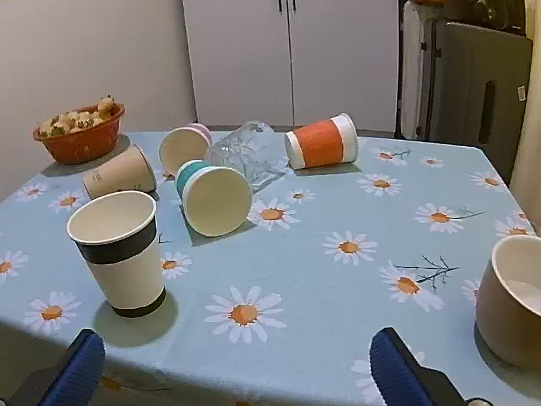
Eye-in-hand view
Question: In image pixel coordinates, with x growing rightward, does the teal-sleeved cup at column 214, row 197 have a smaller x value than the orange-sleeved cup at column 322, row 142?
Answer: Yes

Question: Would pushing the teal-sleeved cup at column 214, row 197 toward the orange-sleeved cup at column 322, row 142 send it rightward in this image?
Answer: Yes

